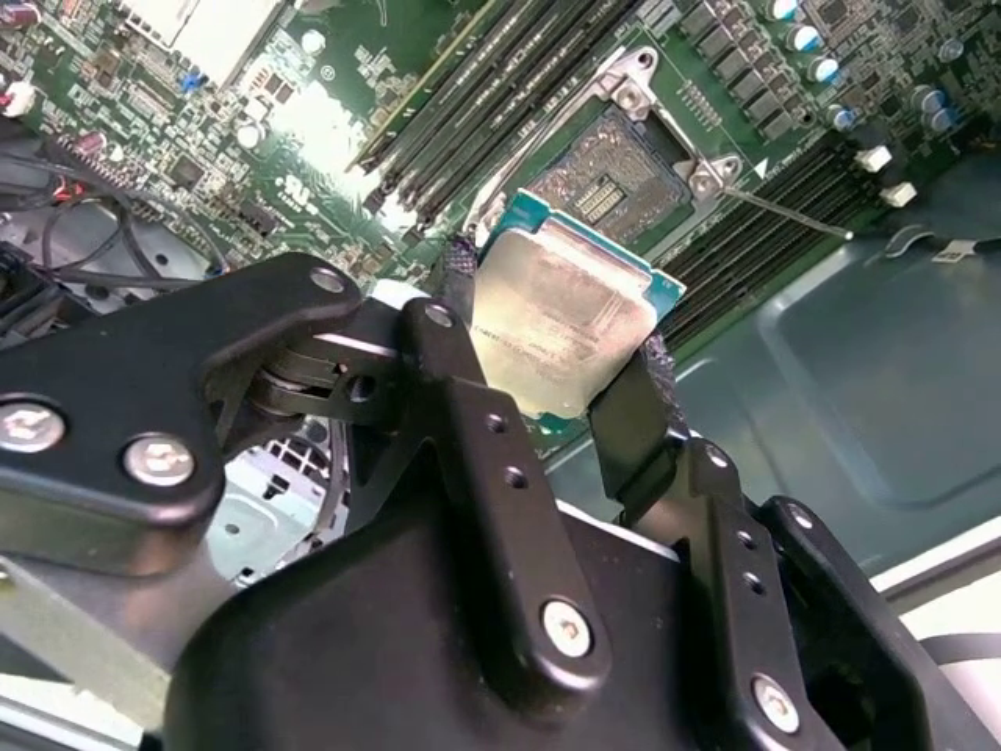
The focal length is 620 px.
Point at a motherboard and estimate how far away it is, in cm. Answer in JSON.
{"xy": [728, 136], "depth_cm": 24.5}
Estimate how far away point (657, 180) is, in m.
0.253
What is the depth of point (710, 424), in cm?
26.6
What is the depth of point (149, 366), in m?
0.070
